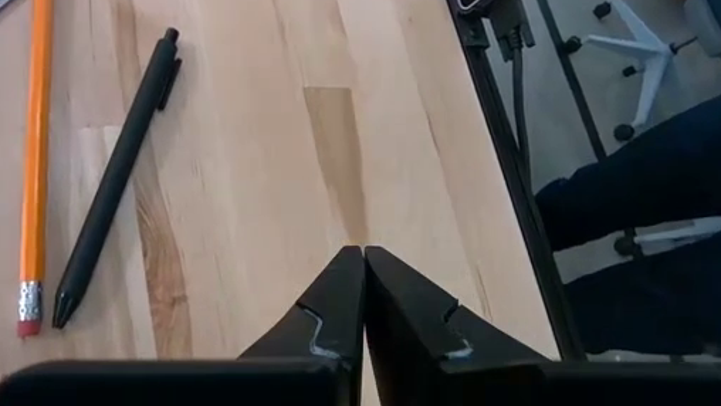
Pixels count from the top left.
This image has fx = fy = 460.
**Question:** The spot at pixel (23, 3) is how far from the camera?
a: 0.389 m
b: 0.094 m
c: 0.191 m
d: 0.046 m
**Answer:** c

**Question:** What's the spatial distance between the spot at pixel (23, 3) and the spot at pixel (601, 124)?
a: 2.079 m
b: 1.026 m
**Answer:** a

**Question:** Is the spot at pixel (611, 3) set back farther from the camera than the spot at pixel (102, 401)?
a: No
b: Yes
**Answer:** b

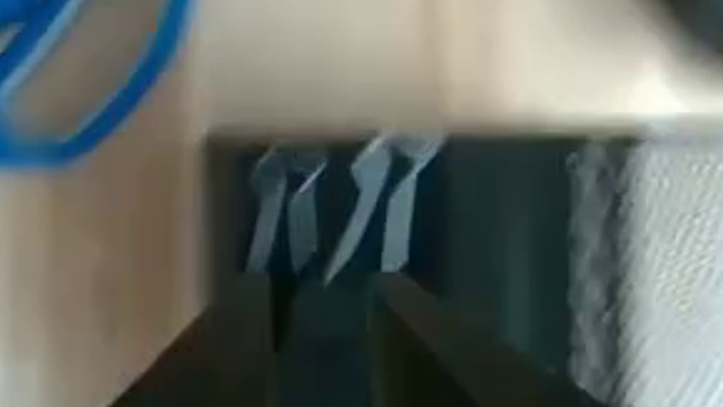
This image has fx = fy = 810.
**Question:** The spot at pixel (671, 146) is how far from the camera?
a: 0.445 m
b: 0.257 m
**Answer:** b

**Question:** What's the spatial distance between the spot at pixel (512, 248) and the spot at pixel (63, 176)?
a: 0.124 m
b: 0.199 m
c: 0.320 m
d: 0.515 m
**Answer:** a

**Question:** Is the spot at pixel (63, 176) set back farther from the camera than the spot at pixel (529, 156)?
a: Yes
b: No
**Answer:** b

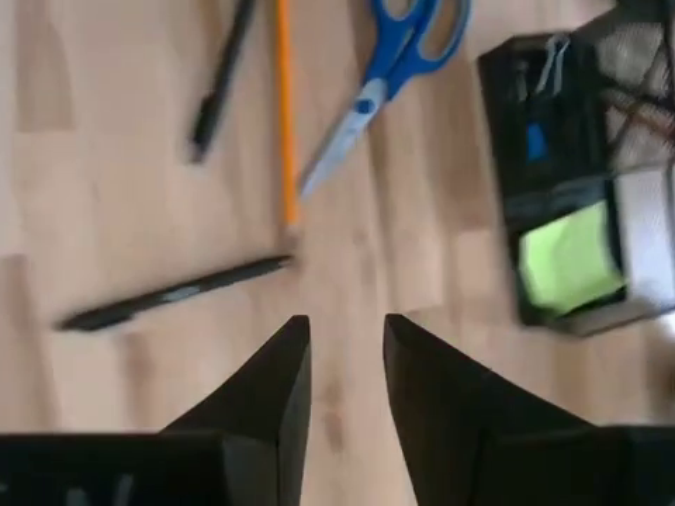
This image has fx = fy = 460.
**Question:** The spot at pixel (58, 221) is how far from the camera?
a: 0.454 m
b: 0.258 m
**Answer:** b

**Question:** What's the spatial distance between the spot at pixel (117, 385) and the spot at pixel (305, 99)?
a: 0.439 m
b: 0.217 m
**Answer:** b

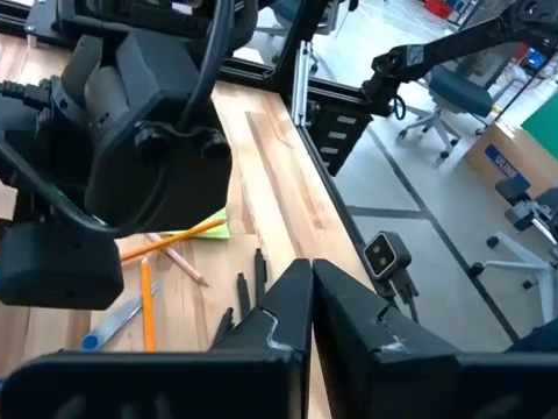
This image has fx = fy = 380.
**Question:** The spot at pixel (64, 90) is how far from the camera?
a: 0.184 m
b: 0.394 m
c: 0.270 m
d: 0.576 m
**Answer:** a

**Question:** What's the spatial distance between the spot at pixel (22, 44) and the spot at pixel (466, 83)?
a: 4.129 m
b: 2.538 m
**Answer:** b

